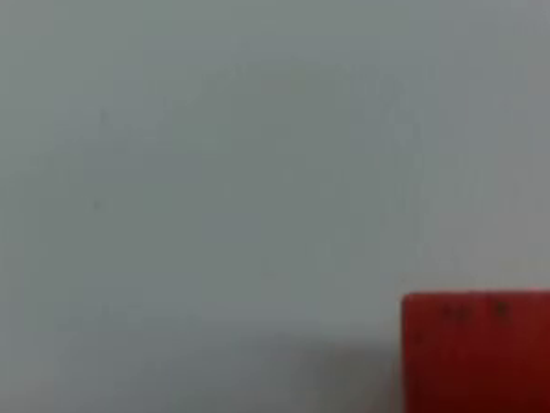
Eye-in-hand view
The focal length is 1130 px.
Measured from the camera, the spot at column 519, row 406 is 10.4 centimeters away.
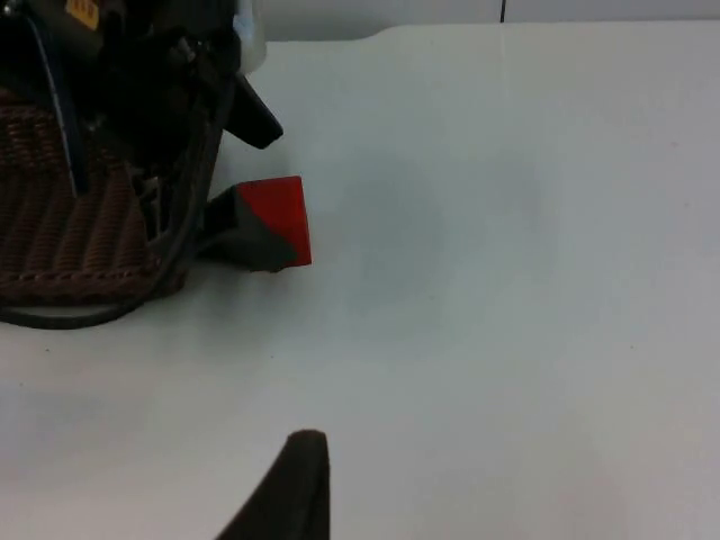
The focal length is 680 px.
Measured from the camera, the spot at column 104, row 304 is 50.1 centimeters away.
